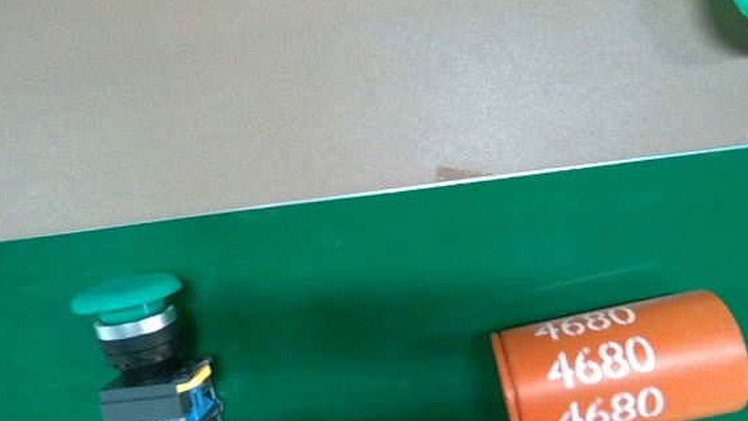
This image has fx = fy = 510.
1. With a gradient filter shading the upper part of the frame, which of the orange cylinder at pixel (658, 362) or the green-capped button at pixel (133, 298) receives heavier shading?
the green-capped button
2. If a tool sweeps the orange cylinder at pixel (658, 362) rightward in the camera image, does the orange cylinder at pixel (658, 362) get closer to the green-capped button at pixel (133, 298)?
no
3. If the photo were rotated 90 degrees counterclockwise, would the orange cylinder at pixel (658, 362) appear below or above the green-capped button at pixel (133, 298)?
above
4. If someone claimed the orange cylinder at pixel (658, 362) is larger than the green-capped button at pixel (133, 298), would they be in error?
no
